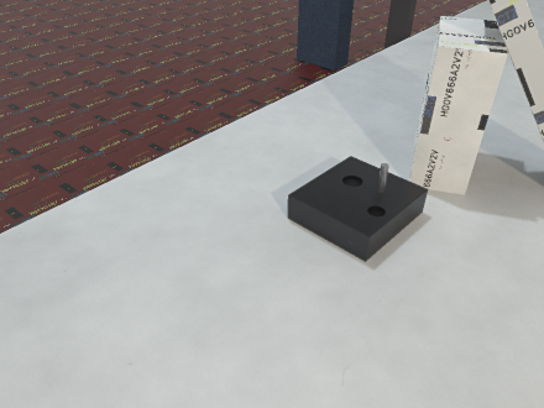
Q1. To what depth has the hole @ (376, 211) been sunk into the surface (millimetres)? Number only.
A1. 4

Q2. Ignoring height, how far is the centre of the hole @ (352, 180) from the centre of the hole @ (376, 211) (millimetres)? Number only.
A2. 37

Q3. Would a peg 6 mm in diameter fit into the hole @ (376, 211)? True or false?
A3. True

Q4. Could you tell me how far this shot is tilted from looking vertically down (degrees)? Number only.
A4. 54

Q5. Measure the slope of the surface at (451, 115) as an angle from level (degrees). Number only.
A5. 90

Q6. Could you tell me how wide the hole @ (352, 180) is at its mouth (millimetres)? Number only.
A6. 15

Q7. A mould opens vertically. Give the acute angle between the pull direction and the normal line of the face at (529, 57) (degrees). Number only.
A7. 90

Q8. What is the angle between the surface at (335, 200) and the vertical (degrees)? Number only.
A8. 90

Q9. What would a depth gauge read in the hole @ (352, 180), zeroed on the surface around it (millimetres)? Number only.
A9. 3

